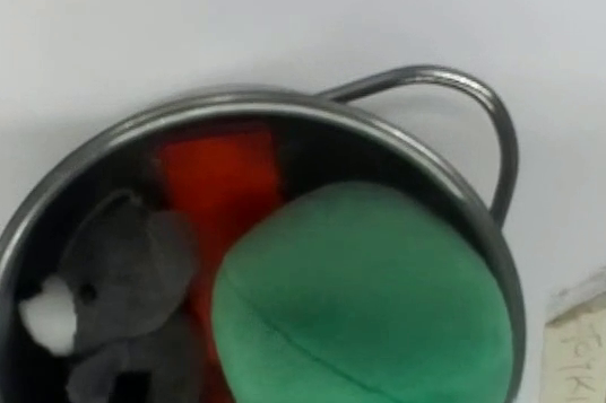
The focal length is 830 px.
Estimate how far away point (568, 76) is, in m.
0.21
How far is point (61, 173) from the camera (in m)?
0.17
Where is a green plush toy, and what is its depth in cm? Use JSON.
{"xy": [357, 310], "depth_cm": 15.8}
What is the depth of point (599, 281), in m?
0.23
